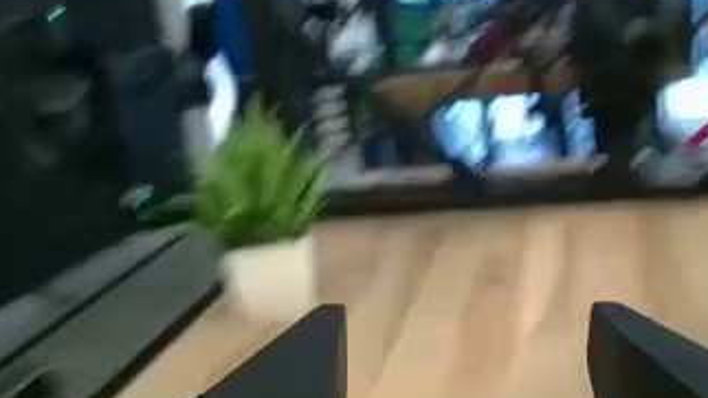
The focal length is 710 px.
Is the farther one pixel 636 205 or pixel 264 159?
pixel 636 205

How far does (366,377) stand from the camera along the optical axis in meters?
0.490

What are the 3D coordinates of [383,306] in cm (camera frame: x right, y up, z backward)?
(2.6, -9.0, -59.7)

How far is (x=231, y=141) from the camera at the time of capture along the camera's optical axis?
0.582 meters

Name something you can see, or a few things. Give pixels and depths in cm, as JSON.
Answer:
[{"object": "small green plant", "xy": [253, 179], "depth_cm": 56.6}]

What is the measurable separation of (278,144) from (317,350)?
19.91 inches

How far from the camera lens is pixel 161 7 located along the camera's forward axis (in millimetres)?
4022

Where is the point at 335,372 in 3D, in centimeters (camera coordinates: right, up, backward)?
(-0.2, -2.2, -9.2)

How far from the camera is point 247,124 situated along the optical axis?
597mm

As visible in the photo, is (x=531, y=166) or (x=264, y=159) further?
(x=531, y=166)

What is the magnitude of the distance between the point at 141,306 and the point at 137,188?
12.33 inches

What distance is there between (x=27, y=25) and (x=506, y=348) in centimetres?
63.7

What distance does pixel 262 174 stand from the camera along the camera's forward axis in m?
0.568

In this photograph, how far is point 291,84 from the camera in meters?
0.828

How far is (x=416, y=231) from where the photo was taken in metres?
0.760

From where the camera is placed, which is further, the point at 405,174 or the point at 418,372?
the point at 405,174

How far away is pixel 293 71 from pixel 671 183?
0.432 metres

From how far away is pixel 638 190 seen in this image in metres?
0.736
